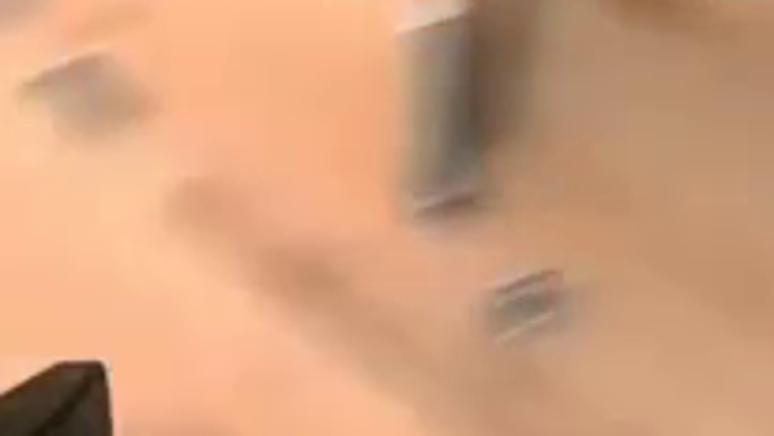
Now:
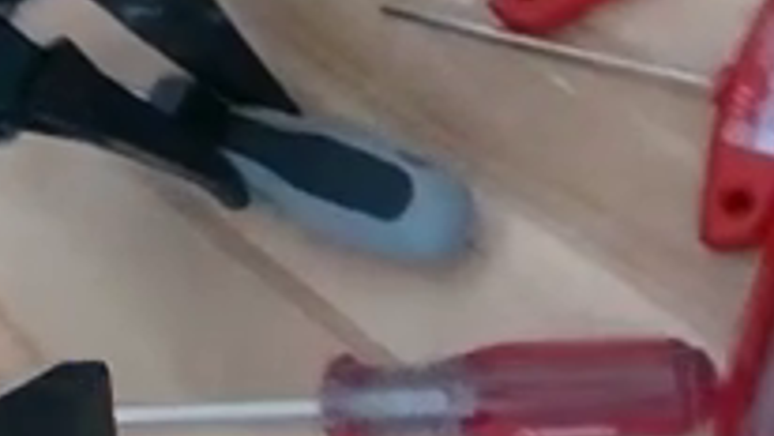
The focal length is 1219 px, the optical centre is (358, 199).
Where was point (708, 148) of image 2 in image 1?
out of view
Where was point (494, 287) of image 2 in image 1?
out of view
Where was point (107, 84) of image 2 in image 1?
out of view
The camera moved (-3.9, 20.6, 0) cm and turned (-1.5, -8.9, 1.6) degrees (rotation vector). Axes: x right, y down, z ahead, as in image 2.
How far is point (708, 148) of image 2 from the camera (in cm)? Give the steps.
Same point in image 1: out of view, so can't triangulate
Estimated depth ≈ 30.2 cm
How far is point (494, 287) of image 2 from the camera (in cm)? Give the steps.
Same point in image 1: out of view, so can't triangulate
Estimated depth ≈ 31.2 cm
